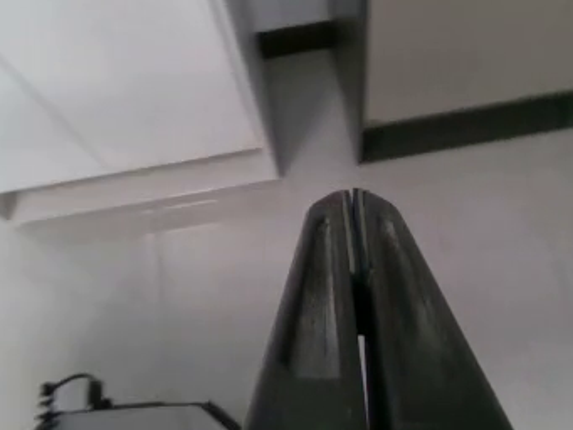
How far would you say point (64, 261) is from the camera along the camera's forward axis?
45.37 inches

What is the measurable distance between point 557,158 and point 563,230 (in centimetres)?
15.7

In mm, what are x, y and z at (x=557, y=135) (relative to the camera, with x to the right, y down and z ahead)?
(576, -172, 1150)

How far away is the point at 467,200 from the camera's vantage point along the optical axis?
1.131m

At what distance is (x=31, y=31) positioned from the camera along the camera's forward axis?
0.699m

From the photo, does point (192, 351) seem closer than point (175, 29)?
No

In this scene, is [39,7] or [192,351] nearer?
[39,7]

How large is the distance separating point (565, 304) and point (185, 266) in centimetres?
77.4

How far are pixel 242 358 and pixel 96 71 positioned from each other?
593 millimetres

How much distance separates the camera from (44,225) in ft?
3.865

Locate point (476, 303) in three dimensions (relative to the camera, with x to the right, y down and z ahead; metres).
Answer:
(0.379, 0.177, 1.077)

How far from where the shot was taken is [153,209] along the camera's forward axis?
1.173 m

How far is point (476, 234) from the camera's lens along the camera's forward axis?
111.2cm

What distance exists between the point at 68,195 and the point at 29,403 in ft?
1.400

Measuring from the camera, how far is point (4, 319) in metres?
1.131

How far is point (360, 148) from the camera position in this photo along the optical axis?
1124 mm

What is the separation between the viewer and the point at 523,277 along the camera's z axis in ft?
3.557

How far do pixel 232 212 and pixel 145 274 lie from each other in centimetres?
22.0

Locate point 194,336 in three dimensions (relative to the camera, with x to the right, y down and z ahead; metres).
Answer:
(-0.187, 0.244, 1.096)

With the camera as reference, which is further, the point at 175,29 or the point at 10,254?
the point at 10,254

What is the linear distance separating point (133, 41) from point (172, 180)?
1.482 feet
